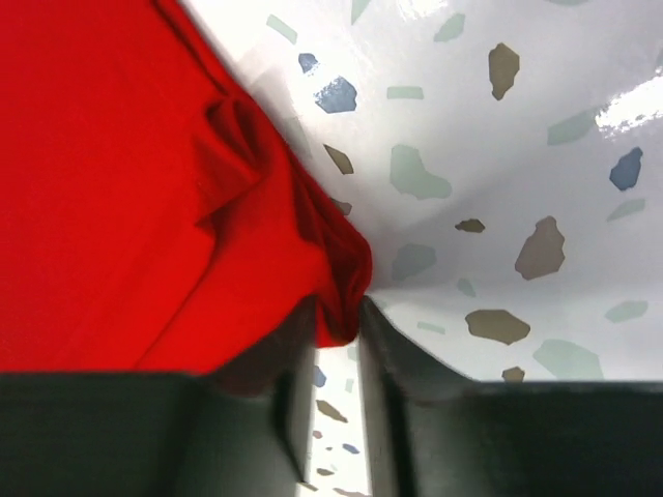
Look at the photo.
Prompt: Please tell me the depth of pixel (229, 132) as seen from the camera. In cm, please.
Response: Roughly 13.6 cm.

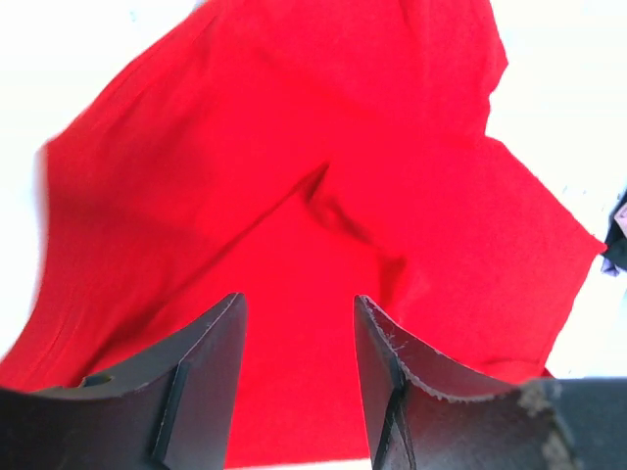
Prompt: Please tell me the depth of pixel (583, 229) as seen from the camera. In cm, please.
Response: Roughly 50.1 cm.

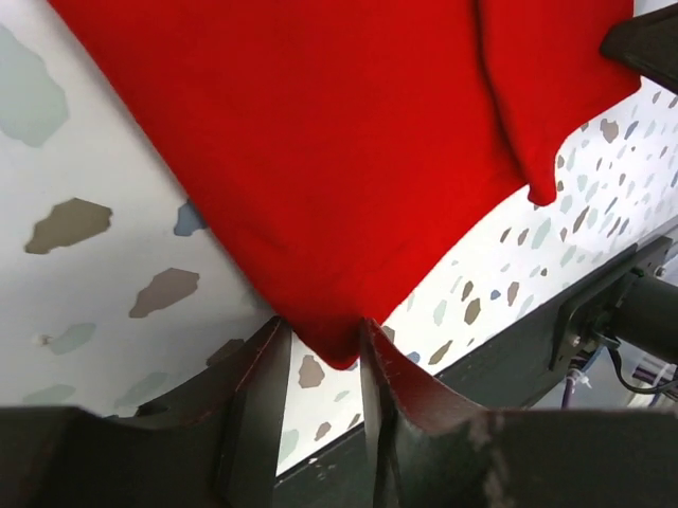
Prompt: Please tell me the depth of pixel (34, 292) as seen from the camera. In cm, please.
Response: Roughly 9.8 cm.

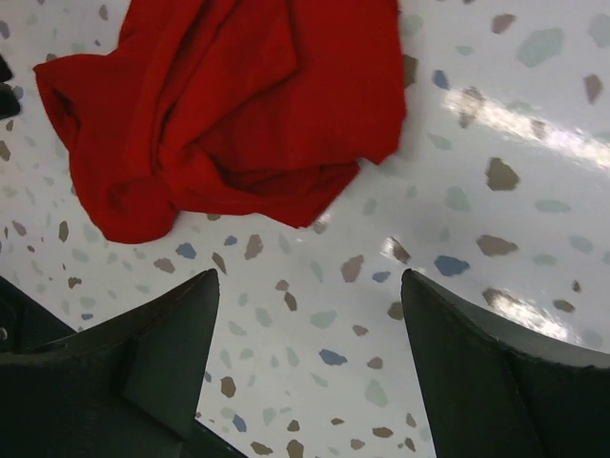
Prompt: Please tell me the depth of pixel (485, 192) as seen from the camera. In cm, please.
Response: Roughly 20.4 cm.

